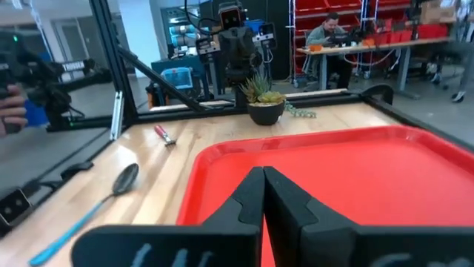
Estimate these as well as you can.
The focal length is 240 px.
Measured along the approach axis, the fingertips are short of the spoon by twenty-eight centimetres.
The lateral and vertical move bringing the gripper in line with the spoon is twenty-one centimetres left and sixteen centimetres down.
